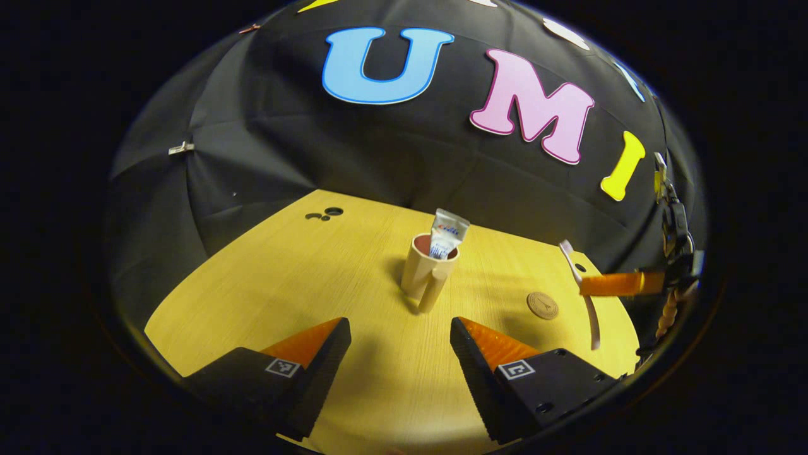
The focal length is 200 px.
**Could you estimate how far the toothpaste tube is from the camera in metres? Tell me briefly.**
Maybe 0.26 m.

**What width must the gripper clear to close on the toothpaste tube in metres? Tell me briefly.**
Looks like 0.04 m.

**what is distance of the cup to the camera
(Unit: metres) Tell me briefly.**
It's 0.25 m away.

